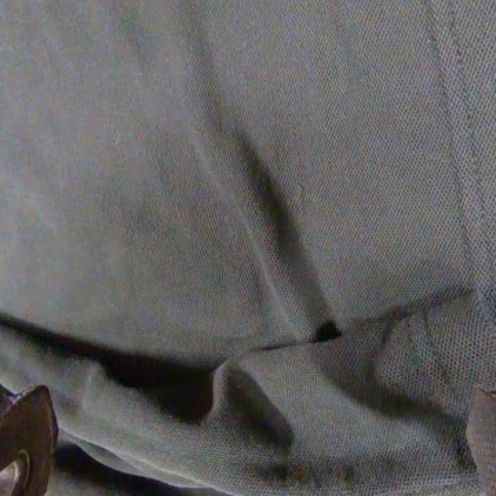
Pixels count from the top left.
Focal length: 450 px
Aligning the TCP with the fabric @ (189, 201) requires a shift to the left.
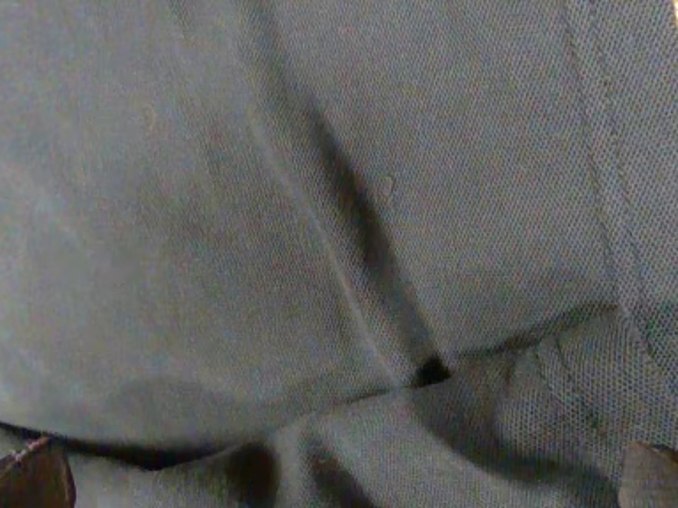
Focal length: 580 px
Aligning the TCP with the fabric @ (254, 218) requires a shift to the left.
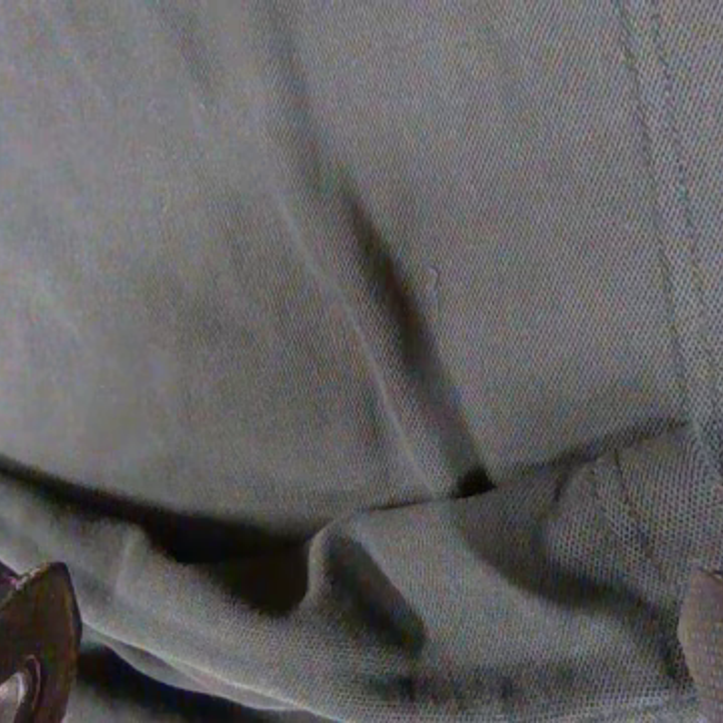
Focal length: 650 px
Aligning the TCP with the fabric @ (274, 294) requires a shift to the left.
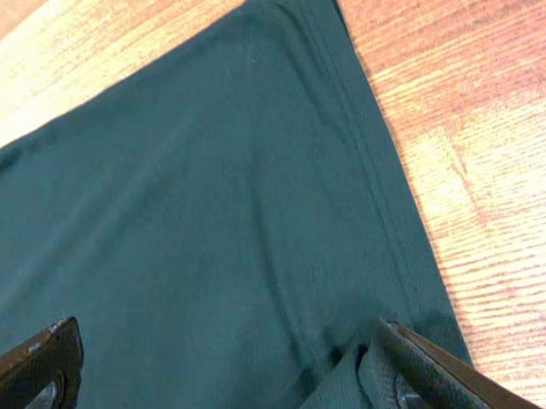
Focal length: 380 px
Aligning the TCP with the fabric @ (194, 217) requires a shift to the left.
